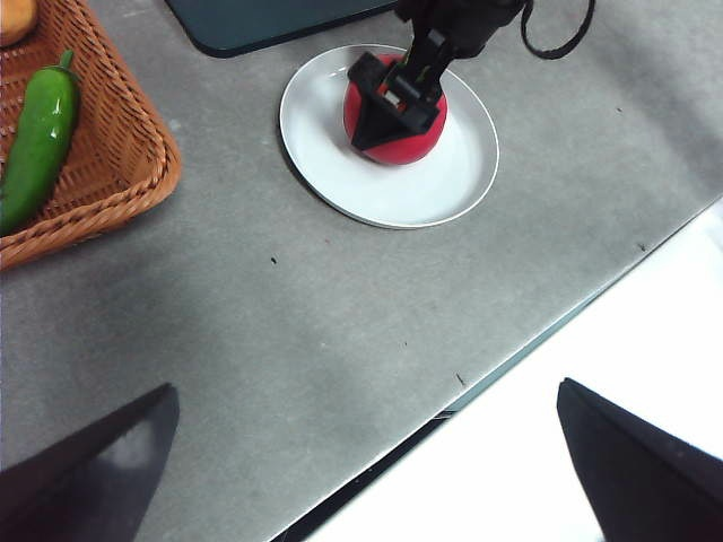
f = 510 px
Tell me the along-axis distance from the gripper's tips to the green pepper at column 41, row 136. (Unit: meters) About 0.234 meters along the axis.
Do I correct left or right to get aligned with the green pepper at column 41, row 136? Left, as far as I can tell.
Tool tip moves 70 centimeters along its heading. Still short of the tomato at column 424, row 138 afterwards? no
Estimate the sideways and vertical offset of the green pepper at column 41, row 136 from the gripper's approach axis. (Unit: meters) You'd move 0.211 meters left and 0.037 meters up.
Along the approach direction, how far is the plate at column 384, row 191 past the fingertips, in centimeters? Around 30.4 centimeters to go.
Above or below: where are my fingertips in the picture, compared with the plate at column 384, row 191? The fingertips appear below the plate at column 384, row 191 in the picture.
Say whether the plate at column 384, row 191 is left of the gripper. no
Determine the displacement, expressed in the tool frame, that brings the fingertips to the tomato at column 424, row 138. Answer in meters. Move 0.040 meters right, 0.030 meters up and 0.294 meters forward.
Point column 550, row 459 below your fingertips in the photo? Yes.
